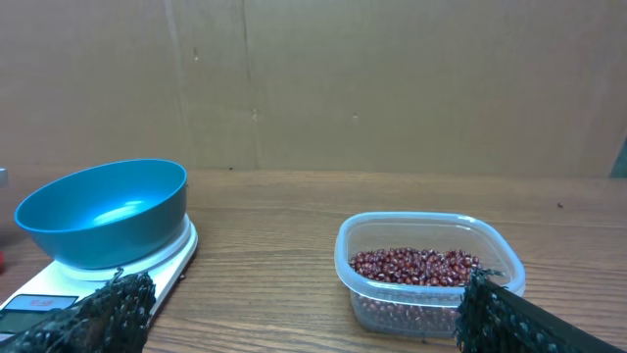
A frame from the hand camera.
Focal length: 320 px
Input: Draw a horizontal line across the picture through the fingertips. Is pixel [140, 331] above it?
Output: no
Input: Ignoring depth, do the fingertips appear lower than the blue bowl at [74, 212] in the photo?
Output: yes
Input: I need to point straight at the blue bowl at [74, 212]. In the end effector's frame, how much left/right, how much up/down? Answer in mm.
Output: 293 millimeters left; 132 millimeters down
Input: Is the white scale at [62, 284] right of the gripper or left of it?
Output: left
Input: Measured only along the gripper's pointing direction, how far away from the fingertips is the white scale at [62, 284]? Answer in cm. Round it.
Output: 18 centimeters
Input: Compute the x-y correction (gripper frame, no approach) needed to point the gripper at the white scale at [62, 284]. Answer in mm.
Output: 264 millimeters left; 172 millimeters down
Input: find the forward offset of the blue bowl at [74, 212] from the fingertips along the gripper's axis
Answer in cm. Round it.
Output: 26 centimeters
